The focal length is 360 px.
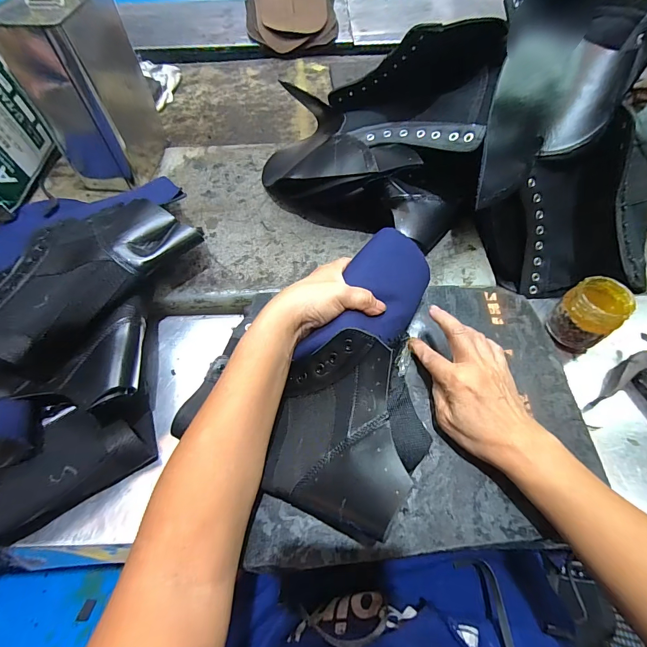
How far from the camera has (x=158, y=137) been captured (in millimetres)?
630

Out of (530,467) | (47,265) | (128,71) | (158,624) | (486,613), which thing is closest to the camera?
(158,624)

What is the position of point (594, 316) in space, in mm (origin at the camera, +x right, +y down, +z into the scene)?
(280, -8, 368)

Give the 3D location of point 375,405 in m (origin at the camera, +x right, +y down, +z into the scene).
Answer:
(0.041, 0.064, 0.282)

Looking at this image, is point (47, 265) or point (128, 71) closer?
point (47, 265)

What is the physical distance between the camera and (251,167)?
1.791 ft

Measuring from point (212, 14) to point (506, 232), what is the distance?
0.97 m

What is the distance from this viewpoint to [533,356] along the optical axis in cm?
36.7

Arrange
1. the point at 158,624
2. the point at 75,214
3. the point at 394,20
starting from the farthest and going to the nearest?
the point at 394,20
the point at 75,214
the point at 158,624

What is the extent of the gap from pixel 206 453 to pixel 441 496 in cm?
20.3

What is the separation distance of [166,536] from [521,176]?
0.47m

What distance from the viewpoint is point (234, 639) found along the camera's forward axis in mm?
348

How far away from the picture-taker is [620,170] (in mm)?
370

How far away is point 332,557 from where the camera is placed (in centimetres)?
29.0

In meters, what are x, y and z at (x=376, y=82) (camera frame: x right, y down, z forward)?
(0.068, -0.308, 0.451)

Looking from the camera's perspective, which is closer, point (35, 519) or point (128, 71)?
point (35, 519)

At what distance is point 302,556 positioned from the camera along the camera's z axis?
0.961 ft

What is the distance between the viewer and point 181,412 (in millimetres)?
329

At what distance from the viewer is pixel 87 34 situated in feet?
1.46

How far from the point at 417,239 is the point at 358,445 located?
0.27 metres

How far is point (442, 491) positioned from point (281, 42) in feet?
3.16

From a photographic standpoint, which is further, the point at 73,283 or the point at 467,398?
the point at 73,283

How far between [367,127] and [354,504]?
1.358 feet
